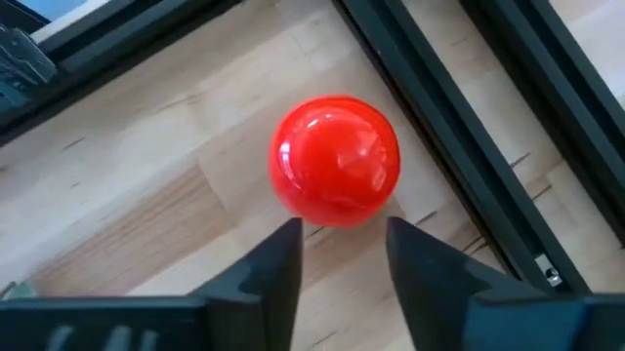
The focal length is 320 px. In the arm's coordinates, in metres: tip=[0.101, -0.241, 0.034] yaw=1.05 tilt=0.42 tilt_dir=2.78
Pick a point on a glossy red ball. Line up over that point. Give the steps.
Glossy red ball: pixel (334, 161)
Spot straight below the gripper: (346, 226)
Error right in the picture ≈ -0.005 m
Error up in the picture ≈ 0.025 m
Picture right, in the arm's axes = (cos(yaw), sin(yaw)) = (cos(1.05), sin(1.05)) = (0.498, 0.867)
Picture up, in the arm's axes = (-sin(yaw), cos(yaw)) = (-0.867, 0.498)
Move = error right * picture right + error up * picture up = -0.005 * (0.498, 0.867) + 0.025 * (-0.867, 0.498) = (-0.024, 0.008) m
Goal = tip + move = (0.101, -0.241) + (-0.024, 0.008) = (0.077, -0.233) m
Length of the move = sqrt((-0.024)^2 + 0.008^2) = 0.025 m
Lined up to begin with (within 0.02 m)? 0.025 >= 0.02, so no
